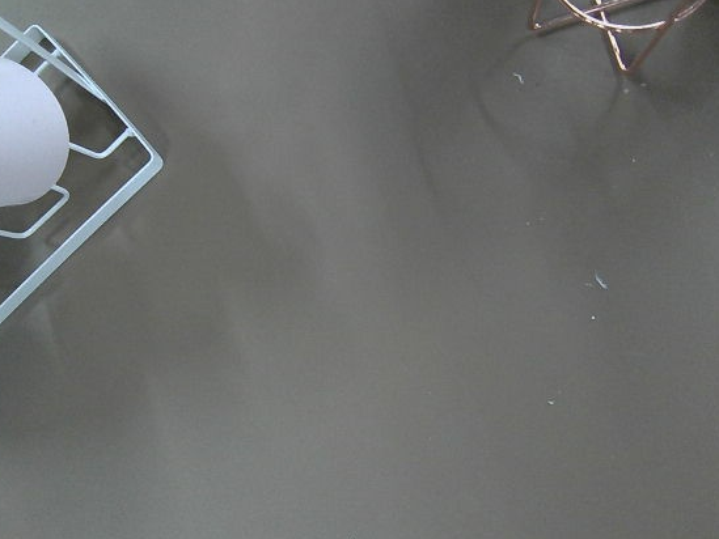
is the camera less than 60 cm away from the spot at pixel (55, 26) Yes
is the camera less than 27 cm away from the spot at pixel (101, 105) No
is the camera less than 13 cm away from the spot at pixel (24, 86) No
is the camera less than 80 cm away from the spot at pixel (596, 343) Yes
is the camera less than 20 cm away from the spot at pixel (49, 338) No
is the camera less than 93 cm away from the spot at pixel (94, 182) Yes
